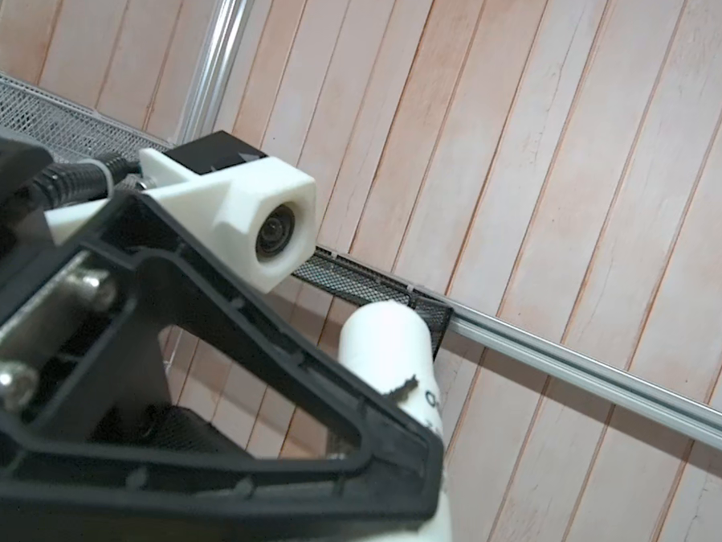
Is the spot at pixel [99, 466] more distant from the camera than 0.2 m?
Nope.
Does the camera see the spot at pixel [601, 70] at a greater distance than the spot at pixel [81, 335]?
Yep.
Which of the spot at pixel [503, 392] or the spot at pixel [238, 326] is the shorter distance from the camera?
The spot at pixel [238, 326].
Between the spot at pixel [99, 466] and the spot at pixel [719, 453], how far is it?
0.584 m.
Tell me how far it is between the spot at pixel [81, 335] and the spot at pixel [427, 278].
0.567 m.
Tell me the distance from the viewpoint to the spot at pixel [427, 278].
0.655 m.
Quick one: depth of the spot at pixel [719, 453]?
0.499 m.
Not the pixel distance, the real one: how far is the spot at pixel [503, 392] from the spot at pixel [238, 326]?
0.542 m.
